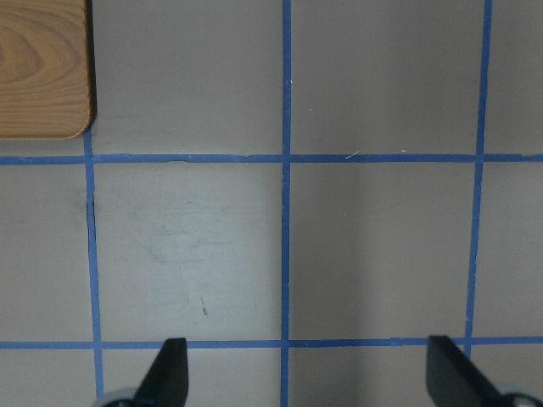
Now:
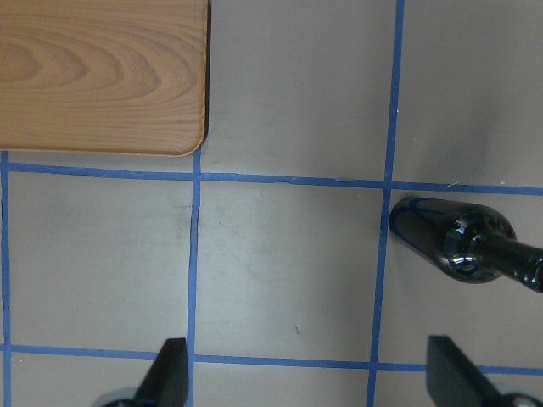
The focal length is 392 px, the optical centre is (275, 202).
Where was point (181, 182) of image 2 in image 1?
[72, 166]
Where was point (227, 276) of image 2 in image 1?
[129, 261]
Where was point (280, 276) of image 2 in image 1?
[183, 258]
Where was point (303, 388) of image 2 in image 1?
[215, 370]
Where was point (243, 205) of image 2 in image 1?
[140, 186]
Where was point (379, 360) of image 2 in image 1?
[290, 338]
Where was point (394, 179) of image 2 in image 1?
[292, 152]
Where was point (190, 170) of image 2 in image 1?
[81, 153]
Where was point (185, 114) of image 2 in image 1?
[71, 95]
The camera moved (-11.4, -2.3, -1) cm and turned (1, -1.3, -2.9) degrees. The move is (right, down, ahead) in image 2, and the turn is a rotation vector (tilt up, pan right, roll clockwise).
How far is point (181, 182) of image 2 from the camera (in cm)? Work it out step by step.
Match in image 1: (72, 166)
Lens distortion: small
Without the rotation = (72, 166) rotated by (-1, 1.3, 2.9) degrees = (85, 163)
Shift in x = 85 - 181 = -96 px
Pixels from centre = 85 - 275 = -190 px
Depth = (focal length · move right - pixels from centre · move ahead) / shift = (392 · (-11.4) - (-190) · (-1)) / (-96) = (-4468.8 - 190) / (-96) = -4658.8 / (-96) = 48.5 cm
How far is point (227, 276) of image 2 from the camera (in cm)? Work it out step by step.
Match in image 1: (129, 261)
Lens distortion: small
Without the rotation = (129, 261) rotated by (-1, 1.3, 2.9) degrees = (136, 260)
Shift in x = 136 - 227 = -91 px
Pixels from centre = 136 - 275 = -139 px
Depth = (focal length · move right - pixels from centre · move ahead) / shift = (392 · (-11.4) - (-139) · (-1)) / (-91) = (-4468.8 - 139) / (-91) = -4607.8 / (-91) = 50.6 cm
